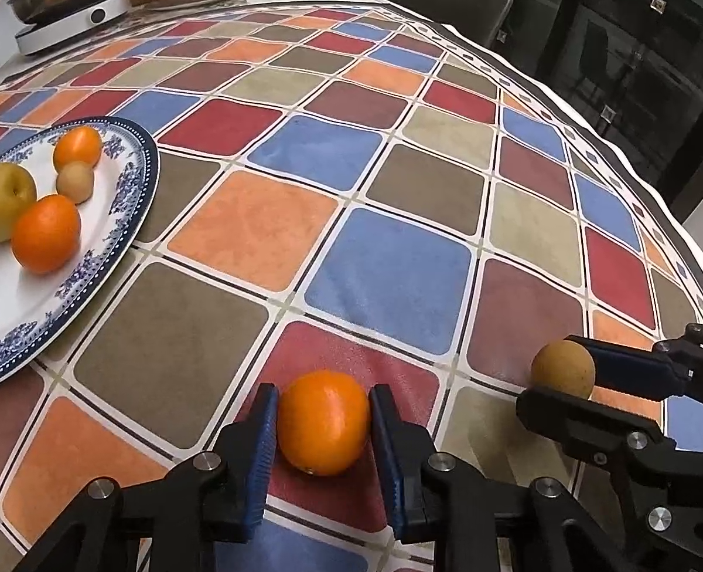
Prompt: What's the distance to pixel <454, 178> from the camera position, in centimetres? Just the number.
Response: 21.6

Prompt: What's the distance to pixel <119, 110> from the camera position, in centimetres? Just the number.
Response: 22.9

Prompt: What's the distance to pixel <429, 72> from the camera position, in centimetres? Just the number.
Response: 32.4

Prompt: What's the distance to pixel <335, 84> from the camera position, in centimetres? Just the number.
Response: 27.2

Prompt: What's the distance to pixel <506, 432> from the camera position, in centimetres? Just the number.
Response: 13.0

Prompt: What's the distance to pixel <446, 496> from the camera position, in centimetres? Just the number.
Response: 6.7

